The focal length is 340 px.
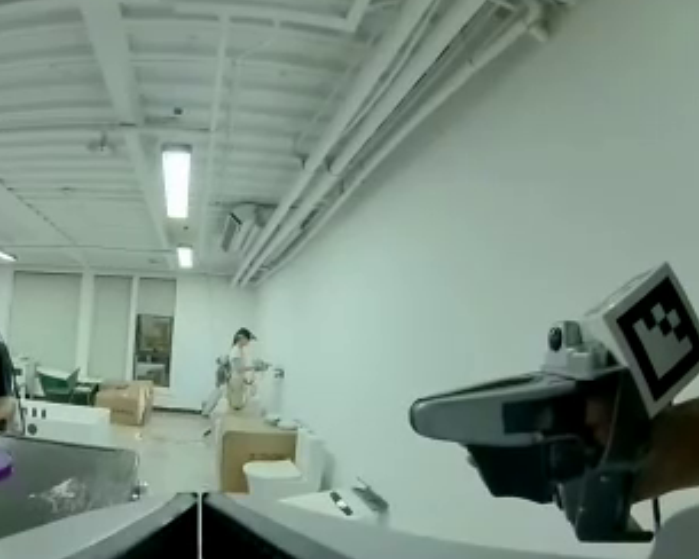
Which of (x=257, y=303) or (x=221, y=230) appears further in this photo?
(x=257, y=303)

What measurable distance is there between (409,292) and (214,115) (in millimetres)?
1476

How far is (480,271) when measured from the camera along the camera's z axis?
165.3 cm

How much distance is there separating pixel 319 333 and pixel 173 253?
2184mm

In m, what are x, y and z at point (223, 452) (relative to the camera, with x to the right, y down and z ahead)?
(-0.983, 1.481, 2.591)

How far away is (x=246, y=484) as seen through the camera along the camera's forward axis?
8.564 ft

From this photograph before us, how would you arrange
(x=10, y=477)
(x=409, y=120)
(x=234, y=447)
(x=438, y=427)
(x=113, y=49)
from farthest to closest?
(x=234, y=447)
(x=409, y=120)
(x=113, y=49)
(x=10, y=477)
(x=438, y=427)

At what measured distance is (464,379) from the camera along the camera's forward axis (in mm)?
1636

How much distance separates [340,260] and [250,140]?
1198mm

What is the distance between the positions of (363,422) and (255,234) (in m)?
2.355

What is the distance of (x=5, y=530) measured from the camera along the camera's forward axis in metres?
0.197

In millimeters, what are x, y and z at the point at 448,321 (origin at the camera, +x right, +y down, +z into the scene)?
(484, 198, 1800)

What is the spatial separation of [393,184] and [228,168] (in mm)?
1441

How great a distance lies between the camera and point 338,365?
9.135 feet

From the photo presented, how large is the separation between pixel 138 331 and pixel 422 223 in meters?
3.615

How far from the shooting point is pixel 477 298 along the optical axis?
1644 millimetres

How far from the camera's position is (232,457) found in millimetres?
2614

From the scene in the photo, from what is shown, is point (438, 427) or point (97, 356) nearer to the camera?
point (438, 427)

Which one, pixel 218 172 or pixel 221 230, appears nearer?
pixel 218 172

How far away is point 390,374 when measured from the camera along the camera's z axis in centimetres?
215.3

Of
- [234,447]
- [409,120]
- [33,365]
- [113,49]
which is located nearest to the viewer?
[113,49]

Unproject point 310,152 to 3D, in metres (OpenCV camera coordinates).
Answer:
(-0.227, -0.868, 2.392)

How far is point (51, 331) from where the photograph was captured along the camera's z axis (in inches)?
131.07
